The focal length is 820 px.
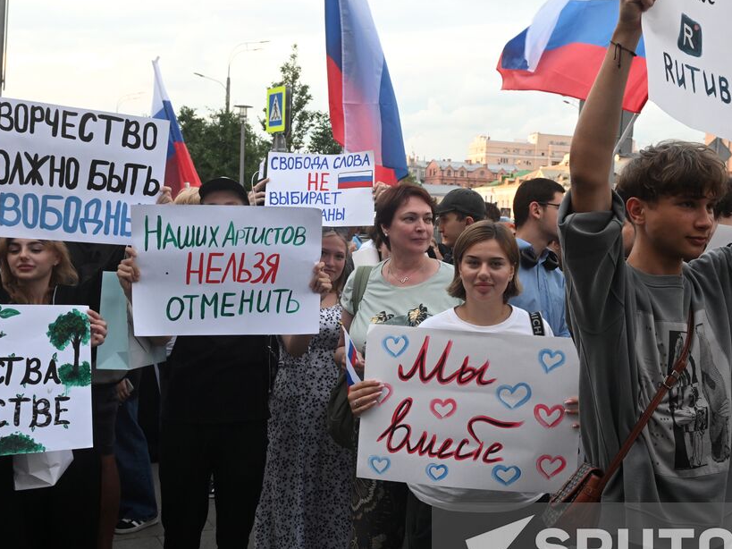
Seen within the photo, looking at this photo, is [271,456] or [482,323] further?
[271,456]

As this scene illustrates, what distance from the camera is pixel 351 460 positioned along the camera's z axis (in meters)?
4.39

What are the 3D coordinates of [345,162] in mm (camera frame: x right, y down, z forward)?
(-168, -932, 6825)

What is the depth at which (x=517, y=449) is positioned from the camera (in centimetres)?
292

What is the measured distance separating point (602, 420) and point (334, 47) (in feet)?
15.4

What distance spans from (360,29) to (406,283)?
2.96 metres

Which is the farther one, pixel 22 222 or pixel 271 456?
pixel 271 456

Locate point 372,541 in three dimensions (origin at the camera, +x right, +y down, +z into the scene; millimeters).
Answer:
(29, 1162, 3590)

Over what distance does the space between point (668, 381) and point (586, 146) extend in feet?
2.09

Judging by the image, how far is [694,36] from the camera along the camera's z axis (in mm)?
2158

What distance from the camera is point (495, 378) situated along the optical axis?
2935 mm

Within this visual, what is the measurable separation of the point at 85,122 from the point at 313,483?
215 cm

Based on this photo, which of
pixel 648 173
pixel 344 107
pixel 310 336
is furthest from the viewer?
pixel 344 107

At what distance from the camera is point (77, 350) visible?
314 cm

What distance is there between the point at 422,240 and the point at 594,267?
6.60ft

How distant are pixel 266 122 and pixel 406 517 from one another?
675 inches

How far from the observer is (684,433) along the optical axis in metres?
2.12

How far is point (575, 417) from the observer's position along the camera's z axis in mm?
2907

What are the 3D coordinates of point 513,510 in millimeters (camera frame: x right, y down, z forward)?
(559, 890, 3101)

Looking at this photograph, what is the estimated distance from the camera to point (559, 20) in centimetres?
658

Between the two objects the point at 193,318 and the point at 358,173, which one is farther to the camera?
the point at 358,173

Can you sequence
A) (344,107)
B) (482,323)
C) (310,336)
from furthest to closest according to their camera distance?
(344,107)
(310,336)
(482,323)

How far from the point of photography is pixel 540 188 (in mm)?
4928
